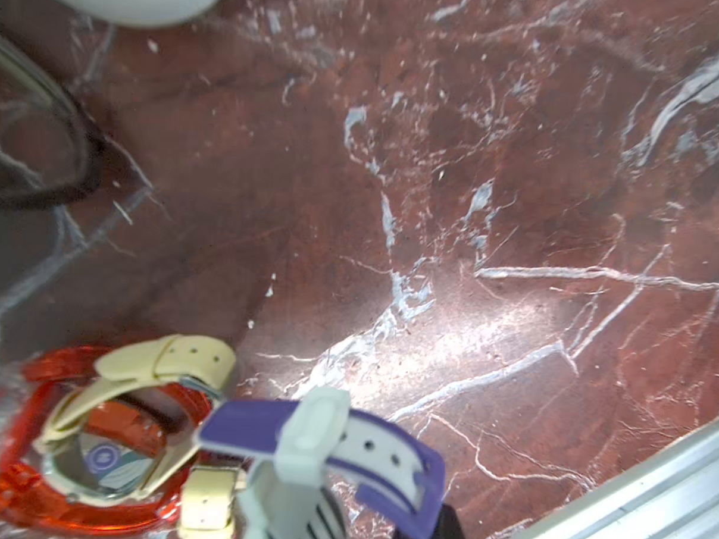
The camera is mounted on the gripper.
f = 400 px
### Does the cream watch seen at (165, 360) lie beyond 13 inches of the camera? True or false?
false

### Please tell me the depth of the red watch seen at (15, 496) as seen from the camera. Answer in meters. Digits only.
0.155

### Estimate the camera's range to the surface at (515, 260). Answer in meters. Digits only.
0.184

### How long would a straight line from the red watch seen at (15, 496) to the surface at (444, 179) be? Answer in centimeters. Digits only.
19.3

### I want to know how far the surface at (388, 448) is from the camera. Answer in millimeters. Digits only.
73

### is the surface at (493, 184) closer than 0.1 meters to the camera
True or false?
false

